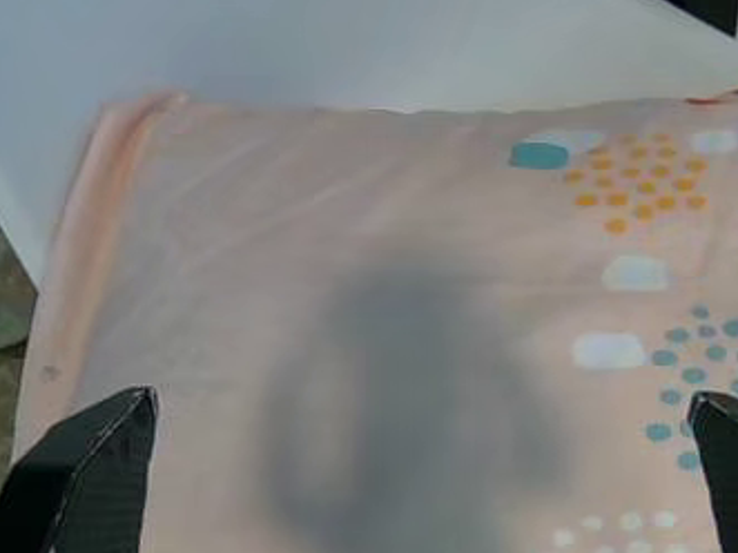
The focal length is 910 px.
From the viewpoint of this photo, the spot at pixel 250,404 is 37.0cm away.
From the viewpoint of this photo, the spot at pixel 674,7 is 58.2cm away.
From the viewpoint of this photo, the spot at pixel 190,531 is 35.2cm away.
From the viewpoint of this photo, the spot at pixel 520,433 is 33.5cm away.
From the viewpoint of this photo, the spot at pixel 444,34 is 59.9cm away.
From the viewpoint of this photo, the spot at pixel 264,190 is 43.7cm away.
